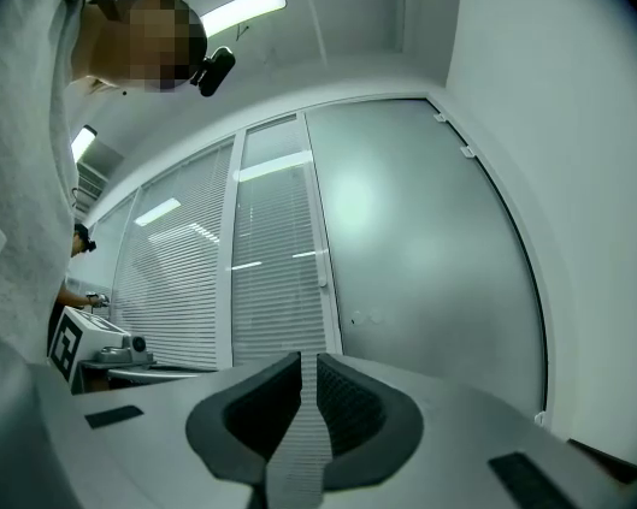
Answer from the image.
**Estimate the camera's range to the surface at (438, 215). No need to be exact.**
Approx. 68cm.

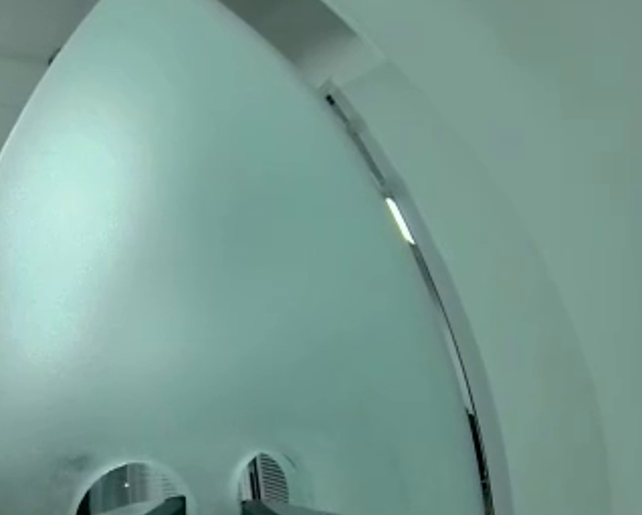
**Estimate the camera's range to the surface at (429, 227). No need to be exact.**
Approx. 85cm.

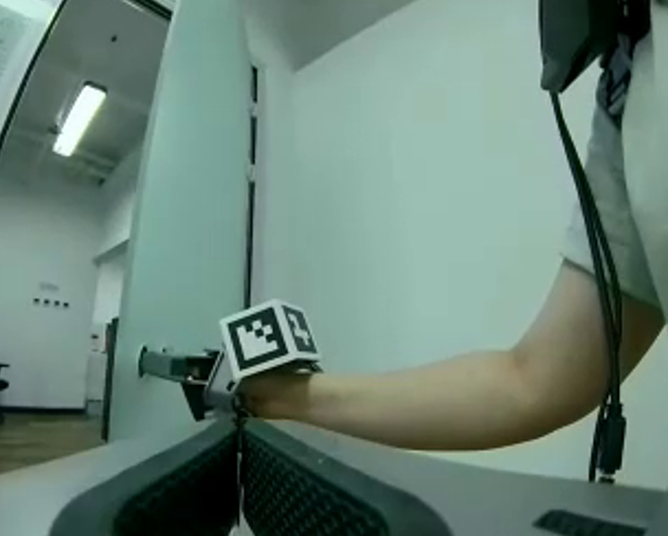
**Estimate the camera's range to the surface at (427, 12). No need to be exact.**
Approx. 124cm.

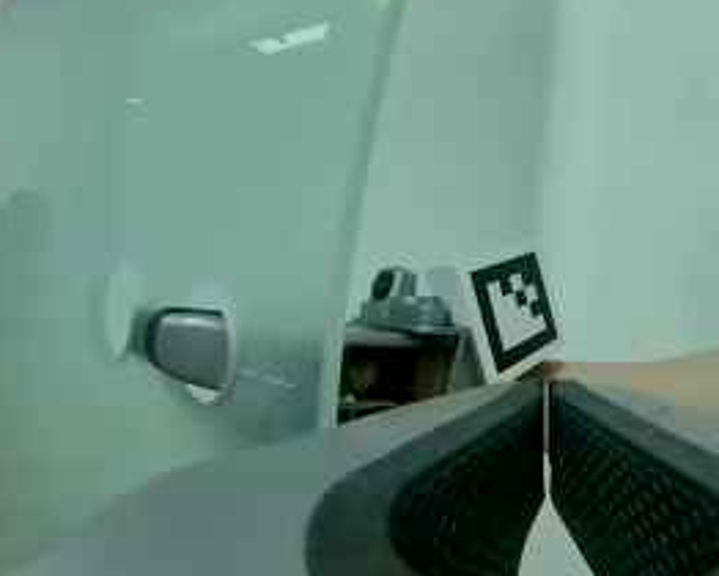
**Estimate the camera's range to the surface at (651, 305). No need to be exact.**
Approx. 36cm.

